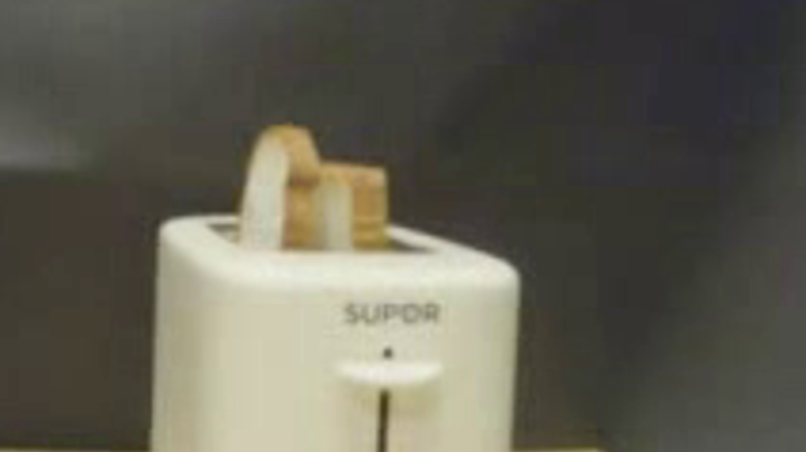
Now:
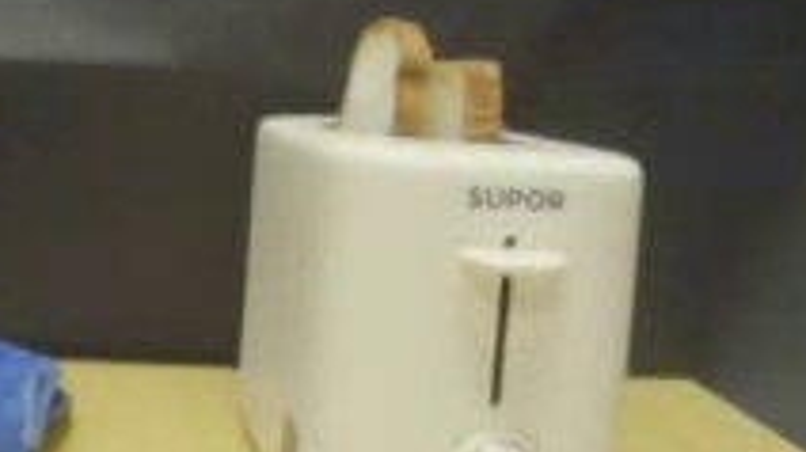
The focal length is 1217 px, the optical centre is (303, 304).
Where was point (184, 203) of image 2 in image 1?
[94, 302]
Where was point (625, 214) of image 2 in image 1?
[501, 321]
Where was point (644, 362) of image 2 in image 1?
[541, 446]
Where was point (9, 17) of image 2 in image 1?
out of view
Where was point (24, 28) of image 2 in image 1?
out of view
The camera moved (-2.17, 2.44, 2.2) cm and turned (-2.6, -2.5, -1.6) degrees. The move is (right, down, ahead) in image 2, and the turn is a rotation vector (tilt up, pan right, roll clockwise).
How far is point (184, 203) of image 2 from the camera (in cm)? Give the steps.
Same point in image 1: (94, 302)
Lens distortion: too large to triangulate
Depth ~ 66.0 cm
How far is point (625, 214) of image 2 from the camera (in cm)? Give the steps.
Same point in image 1: (501, 321)
Lens distortion: too large to triangulate
Depth ~ 42.6 cm
